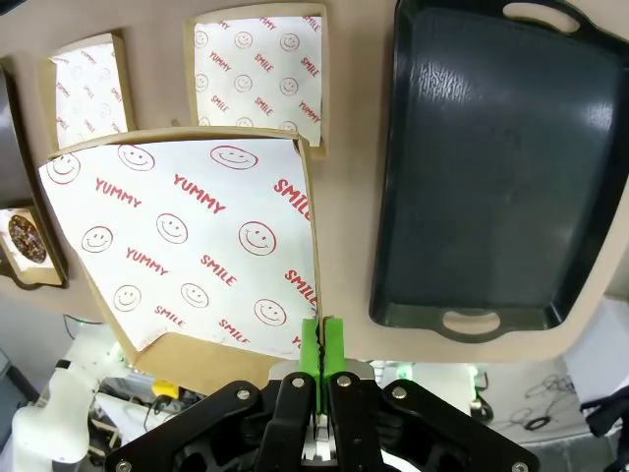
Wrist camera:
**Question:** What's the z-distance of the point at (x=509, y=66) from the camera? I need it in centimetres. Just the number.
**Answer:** 27.6

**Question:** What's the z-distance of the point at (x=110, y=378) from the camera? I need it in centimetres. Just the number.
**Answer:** 73.0

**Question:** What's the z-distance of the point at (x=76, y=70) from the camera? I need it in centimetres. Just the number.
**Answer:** 31.5

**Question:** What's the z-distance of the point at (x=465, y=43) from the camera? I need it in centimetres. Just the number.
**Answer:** 27.2

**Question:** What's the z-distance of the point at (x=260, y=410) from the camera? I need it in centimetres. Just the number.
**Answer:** 9.5

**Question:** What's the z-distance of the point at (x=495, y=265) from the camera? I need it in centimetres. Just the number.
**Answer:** 40.2

